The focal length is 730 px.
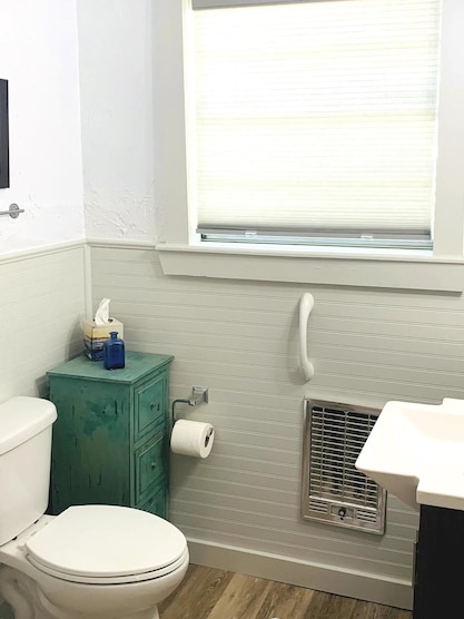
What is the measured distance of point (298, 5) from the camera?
236 cm

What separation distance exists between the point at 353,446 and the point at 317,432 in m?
0.13

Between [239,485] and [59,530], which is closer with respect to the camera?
[59,530]

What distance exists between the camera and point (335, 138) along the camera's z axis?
2404 mm

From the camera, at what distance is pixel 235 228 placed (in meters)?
2.60

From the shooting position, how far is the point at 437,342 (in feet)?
7.82

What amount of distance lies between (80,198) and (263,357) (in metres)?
0.90

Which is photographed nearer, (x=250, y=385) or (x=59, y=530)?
(x=59, y=530)

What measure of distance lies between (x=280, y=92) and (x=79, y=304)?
42.6 inches

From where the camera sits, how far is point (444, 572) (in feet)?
5.11

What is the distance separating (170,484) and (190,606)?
0.44 m

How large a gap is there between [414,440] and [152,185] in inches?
51.2

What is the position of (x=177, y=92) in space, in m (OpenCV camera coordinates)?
(-0.19, -0.75, 2.53)

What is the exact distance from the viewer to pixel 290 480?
2.66 meters

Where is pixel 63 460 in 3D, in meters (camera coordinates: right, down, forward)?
(-0.58, 0.52, 2.60)

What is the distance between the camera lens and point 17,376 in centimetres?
247

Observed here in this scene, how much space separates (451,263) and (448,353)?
0.30 metres

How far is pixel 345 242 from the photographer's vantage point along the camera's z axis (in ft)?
8.14

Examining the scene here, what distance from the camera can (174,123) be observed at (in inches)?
101

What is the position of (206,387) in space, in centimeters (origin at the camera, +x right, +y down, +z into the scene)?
(-9, 29, 272)
